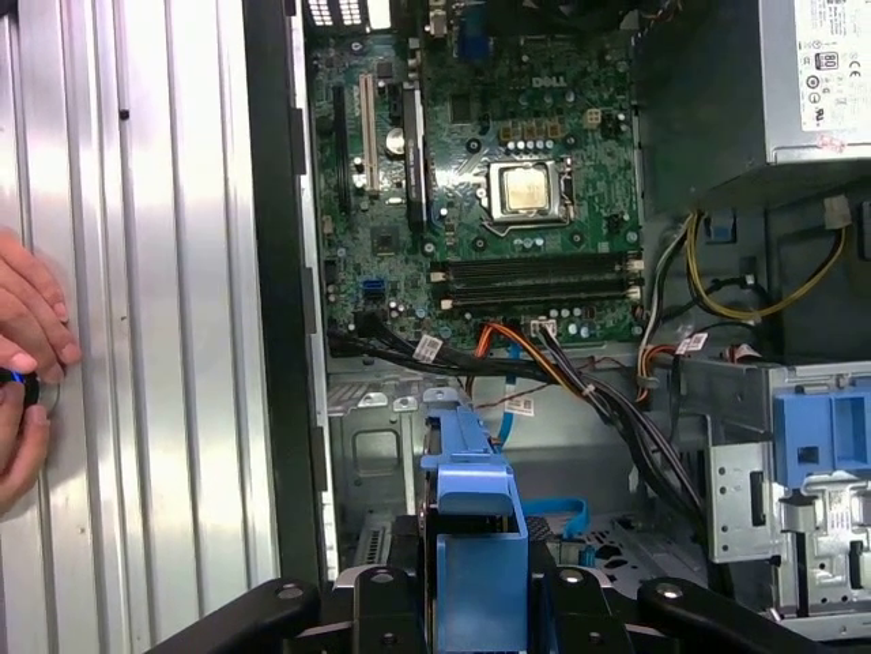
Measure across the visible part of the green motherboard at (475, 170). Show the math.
Physical size ≈ 20.8 cm
Endpoints: (472, 55), (480, 324)
Apparent size = √((480 − 472)² + (324 − 55)²) = 269 px
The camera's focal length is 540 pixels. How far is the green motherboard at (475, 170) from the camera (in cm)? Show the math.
Depth = focal length × physical size ÷ apparent size = 540 × 20.8 ÷ 269 = 41.8 cm
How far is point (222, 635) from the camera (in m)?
0.093
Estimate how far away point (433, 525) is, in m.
0.132
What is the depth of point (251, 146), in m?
0.252
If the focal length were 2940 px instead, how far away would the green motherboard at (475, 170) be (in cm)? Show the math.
Depth = focal length × physical size ÷ apparent size = 2940 × 20.8 ÷ 269 = 227.3 cm
